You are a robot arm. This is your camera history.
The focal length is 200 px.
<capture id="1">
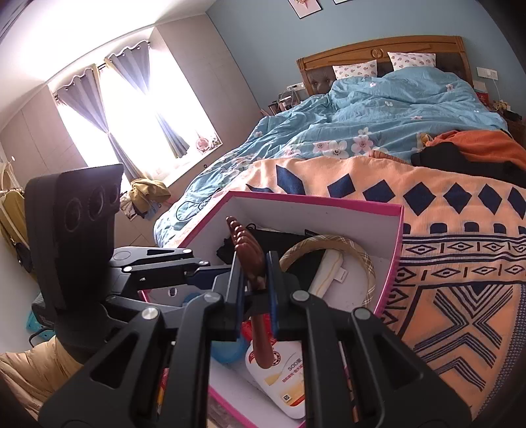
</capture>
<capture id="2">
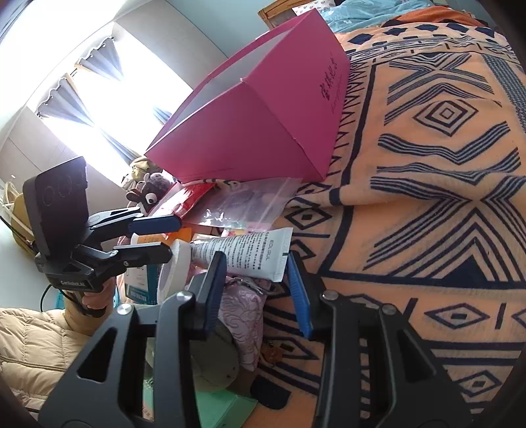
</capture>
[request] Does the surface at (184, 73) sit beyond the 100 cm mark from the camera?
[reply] Yep
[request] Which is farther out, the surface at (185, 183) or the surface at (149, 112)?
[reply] surface at (149, 112)
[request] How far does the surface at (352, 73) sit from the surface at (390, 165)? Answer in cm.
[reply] 18.8
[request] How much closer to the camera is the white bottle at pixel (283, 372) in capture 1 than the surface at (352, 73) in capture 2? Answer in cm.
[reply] 5.6
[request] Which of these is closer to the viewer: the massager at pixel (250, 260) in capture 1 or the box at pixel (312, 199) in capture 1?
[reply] massager
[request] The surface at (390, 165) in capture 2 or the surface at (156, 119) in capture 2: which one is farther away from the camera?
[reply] surface at (156, 119) in capture 2
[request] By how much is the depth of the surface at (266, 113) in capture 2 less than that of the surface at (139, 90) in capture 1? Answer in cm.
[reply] 171.8
